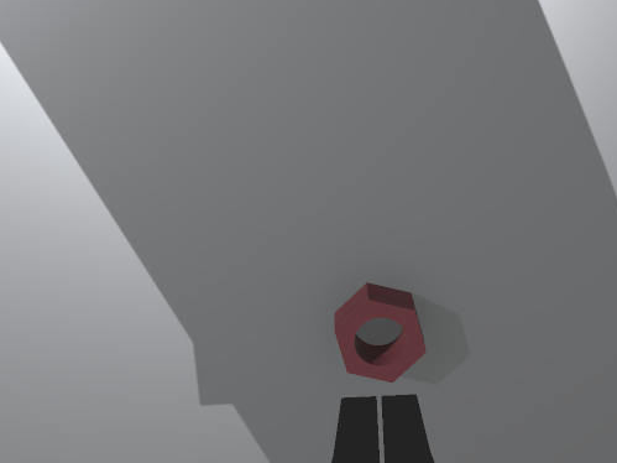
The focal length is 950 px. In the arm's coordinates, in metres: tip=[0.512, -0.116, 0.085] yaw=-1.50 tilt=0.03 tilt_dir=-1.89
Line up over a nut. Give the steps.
Nut: at (378, 355)
Spot straight below the gripper: (365, 271)
Error right in the picture ≈ 0.002 m
Error up in the picture ≈ -0.016 m
Picture right, in the arm's axes = (cos(yaw), sin(yaw)) = (cos(-1.50), sin(-1.50)) = (0.071, -0.997)
Picture up, in the arm's axes = (-sin(yaw), cos(yaw)) = (0.997, 0.071)
Move = error right × picture right + error up × picture up = 0.002 × (0.071, -0.997) + (-0.016) × (0.997, 0.071) = (-0.016, -0.003) m
Goal = tip + move = (0.512, -0.116) + (-0.016, -0.003) = (0.496, -0.119) m
Distance to move = √((-0.016)² + (-0.003)²) = 0.016 m
Lined up to begin with (within 0.02 m)? 0.016 < 0.02, so yes
